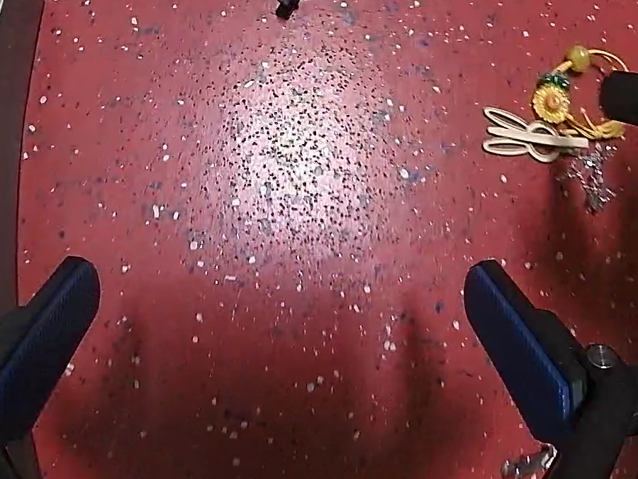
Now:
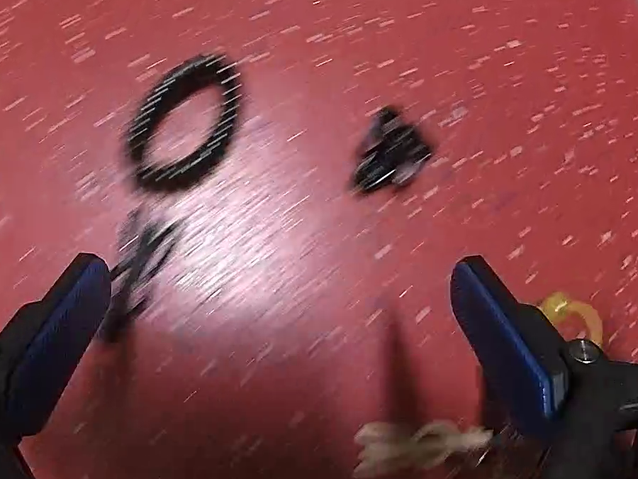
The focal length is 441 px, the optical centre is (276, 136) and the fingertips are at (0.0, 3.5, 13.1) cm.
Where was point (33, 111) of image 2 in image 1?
out of view
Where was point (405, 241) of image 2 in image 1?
out of view
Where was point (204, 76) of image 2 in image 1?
out of view
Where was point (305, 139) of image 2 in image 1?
out of view
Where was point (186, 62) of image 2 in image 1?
out of view
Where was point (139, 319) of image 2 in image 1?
[311, 0]
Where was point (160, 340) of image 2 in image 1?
[327, 17]
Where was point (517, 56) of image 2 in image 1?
out of view
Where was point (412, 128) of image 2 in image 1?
out of view
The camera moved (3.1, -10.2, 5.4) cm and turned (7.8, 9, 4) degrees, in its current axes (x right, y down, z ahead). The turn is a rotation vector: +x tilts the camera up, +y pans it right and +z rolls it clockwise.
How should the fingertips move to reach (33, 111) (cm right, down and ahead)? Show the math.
Same point in image 1: out of view, so can't triangulate
Estimated depth ≈ 17.6 cm
Right of the camera ≈ -10.9 cm
Down from the camera ≈ -1.1 cm
From the fingertips = (right, down, depth) - fingertips = (-10.9, -1.1, 17.6) - (0.0, 3.5, 13.1) = (-10.9, -4.6, 4.5) cm
Is that point where the fingertips would close? no
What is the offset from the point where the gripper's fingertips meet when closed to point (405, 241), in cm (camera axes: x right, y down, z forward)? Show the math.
Same point in image 1: out of view, so can't triangulate
Estimated depth ≈ 17.2 cm
Right of the camera ≈ 5.3 cm
Down from the camera ≈ 4.3 cm
From the fingertips = (right, down, depth) - fingertips = (5.3, 4.3, 17.2) - (0.0, 3.5, 13.1) = (5.3, 0.8, 4.1) cm
Is that point where the fingertips would close? no
